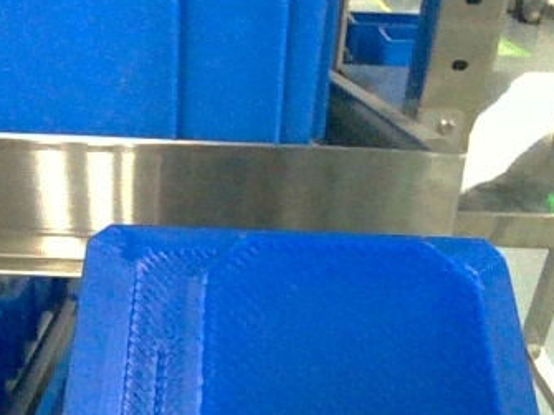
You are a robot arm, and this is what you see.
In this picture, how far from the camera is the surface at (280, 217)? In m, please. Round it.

0.45 m.

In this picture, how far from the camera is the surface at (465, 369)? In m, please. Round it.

0.06 m.

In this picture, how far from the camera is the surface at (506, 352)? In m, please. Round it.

0.07 m.

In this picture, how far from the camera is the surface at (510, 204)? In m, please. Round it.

0.74 m.

